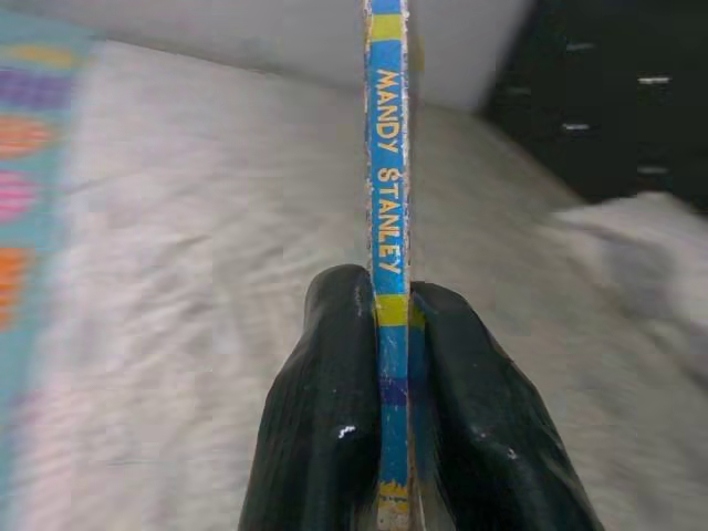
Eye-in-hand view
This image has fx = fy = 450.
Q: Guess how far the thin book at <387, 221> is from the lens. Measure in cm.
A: 8.7 cm
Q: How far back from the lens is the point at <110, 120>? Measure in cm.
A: 83.2 cm
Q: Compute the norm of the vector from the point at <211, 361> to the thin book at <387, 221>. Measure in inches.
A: 18.1 in
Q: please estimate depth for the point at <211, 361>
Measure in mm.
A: 500 mm
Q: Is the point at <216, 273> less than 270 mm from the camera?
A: no
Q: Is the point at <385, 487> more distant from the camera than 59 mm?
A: yes
